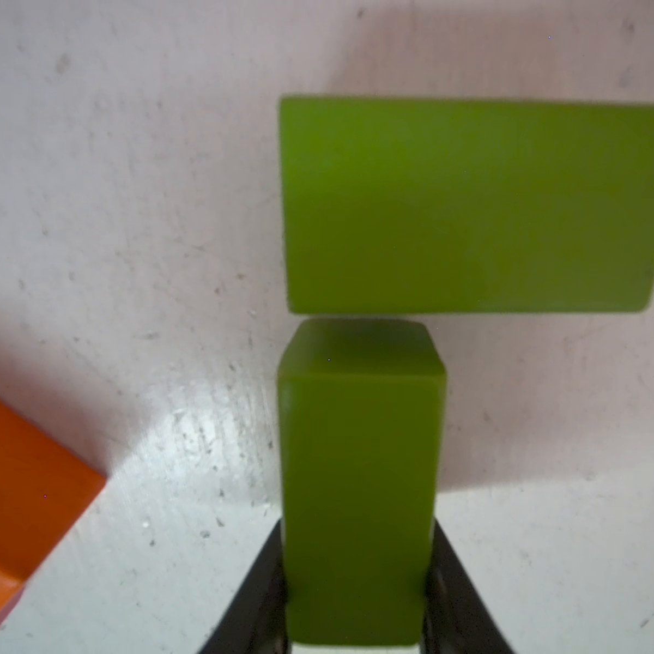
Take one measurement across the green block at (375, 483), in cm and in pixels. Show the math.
True size ≈ 3.0 cm
Edges: (281, 482), (436, 485)
Size in the image = sqrt((436 - 281)^2 + (485 - 482)^2) = 155 px
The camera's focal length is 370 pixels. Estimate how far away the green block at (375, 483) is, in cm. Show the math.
Depth = focal length * true size / size in the image = 370 * 3.0 / 155 = 7.2 cm
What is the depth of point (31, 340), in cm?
8.8
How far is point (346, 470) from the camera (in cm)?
6.9
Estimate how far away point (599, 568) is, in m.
0.120
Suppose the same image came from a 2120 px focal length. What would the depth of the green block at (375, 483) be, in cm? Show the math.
Depth = focal length * true size / size in the image = 2120 * 3.0 / 155 = 41.0 cm
